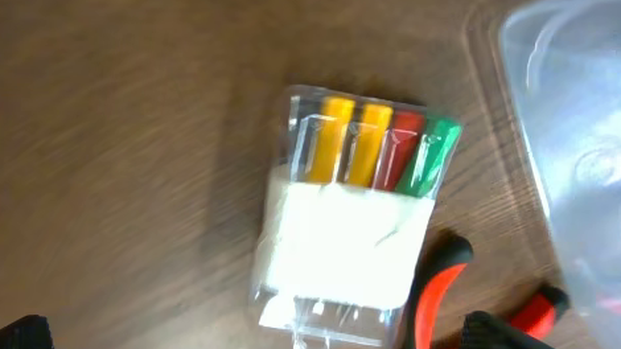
If the gripper slid straight sideways into the red handle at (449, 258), which side of the red handle, as the camera sees it, would not take the hit, left or right? Answer: right
Seen from the camera, to align the gripper with the red handle, should I move the red handle right or left? Answer: left
